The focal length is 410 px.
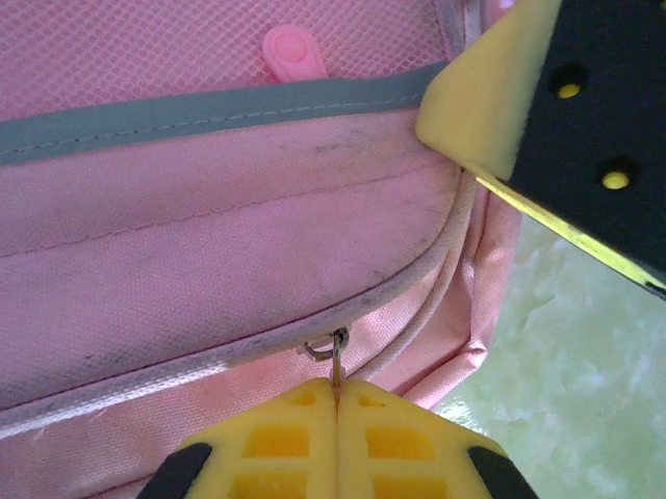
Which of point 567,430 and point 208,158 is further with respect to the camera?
point 567,430

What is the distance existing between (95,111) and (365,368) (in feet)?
0.326

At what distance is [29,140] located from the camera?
0.090 m

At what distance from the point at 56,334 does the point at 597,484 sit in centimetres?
27.2

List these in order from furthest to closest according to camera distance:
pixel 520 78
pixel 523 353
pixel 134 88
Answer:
pixel 523 353, pixel 134 88, pixel 520 78

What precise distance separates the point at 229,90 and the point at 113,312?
0.189 feet

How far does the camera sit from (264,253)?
100 millimetres

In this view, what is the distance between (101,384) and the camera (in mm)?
82

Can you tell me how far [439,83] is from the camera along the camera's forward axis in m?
0.096

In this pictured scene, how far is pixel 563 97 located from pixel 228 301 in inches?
3.02

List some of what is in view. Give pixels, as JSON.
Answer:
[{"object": "grey-green trim band", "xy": [208, 114]}]

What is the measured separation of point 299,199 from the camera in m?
0.107

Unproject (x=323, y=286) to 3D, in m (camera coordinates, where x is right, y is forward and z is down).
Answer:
(-0.002, 0.098, 0.009)

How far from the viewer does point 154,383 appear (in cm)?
8.3

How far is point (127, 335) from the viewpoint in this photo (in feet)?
0.282

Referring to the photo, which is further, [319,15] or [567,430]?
[567,430]

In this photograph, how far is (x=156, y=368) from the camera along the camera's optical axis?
3.32 inches

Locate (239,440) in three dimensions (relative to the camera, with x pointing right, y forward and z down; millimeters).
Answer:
(-15, 66, 31)
